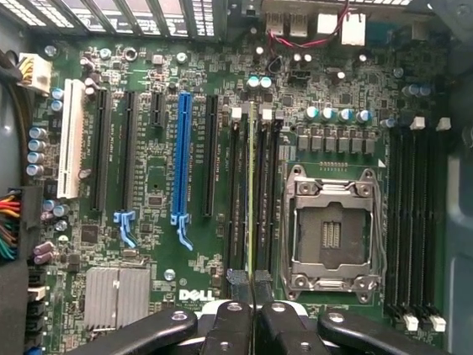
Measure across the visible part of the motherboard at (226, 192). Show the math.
True span: about 30.8 cm
Endpoints: (44, 196), (444, 188)
Span in pixels = sqrt((444 - 44)^2 + (196 - 188)^2) = 400 px
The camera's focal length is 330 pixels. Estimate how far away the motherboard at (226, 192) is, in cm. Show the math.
Depth = focal length * true span / span in pixels = 330 * 30.8 / 400 = 25.4 cm
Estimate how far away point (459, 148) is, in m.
0.253
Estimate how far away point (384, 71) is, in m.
0.263
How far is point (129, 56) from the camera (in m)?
0.256
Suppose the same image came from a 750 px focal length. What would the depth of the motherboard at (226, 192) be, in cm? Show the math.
Depth = focal length * true span / span in pixels = 750 * 30.8 / 400 = 57.8 cm
